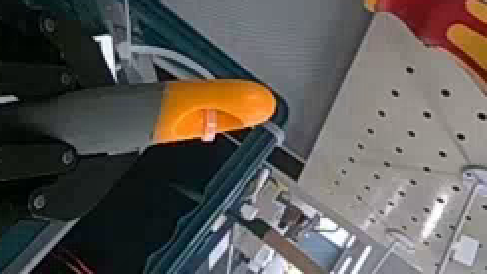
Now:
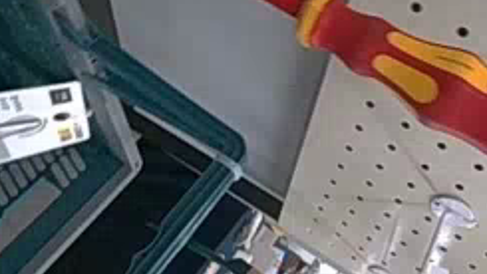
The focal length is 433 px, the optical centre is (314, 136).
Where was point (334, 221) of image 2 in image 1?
[357, 184]
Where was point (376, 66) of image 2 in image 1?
[450, 36]
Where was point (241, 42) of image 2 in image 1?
out of view
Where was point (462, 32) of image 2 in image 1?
out of view
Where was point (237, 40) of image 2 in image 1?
out of view
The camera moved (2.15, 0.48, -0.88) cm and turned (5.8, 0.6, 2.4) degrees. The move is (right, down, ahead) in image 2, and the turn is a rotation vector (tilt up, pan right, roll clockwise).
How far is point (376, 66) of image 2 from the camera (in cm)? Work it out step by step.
In image 1: (450, 36)
Lens distortion: small
Corrected for the turn = (450, 36) rotated by (-5.8, -0.6, -2.4) degrees = (439, 76)
Shift in x = 439 − 376 = 63 px
Pixels from centre = 439 − 314 = 125 px
Depth = (focal length × move right − pixels from centre × move ahead) / shift = (433 × 2.15 − 125 × (-0.88)) / 63 = (930.95 − (-110)) / 63 = 1040.95 / 63 = 16.5 cm
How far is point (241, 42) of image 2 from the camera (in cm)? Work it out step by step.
In image 1: out of view, so can't triangulate
Estimated depth ≈ 38.5 cm
